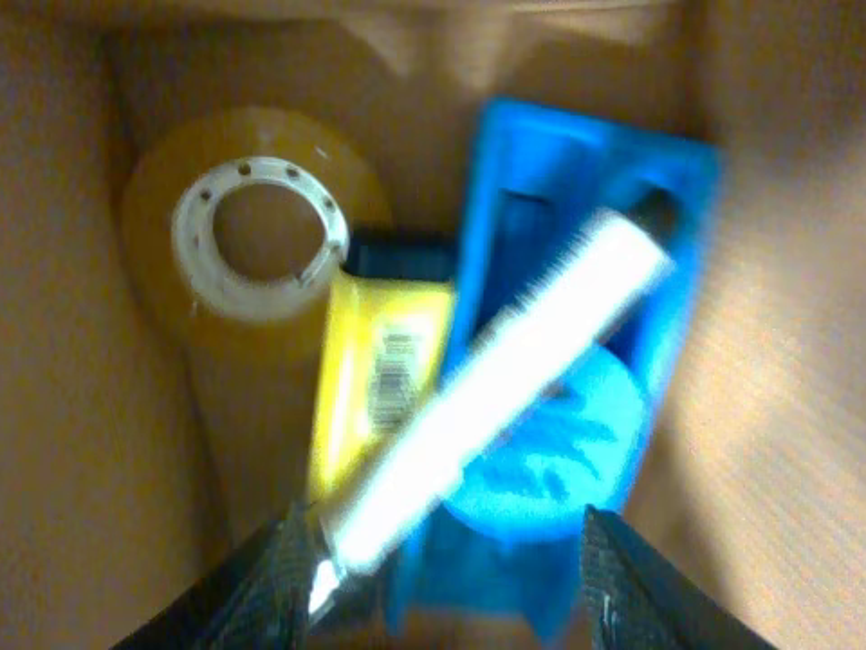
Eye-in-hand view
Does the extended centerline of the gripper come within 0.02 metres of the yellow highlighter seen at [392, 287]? No.
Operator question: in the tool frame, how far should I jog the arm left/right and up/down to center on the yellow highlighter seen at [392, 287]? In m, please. Go 0.011 metres left and 0.030 metres up.
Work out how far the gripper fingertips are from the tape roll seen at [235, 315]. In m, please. It measures 0.070 metres.
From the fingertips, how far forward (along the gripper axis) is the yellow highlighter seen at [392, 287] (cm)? Around 3.4 centimetres forward.
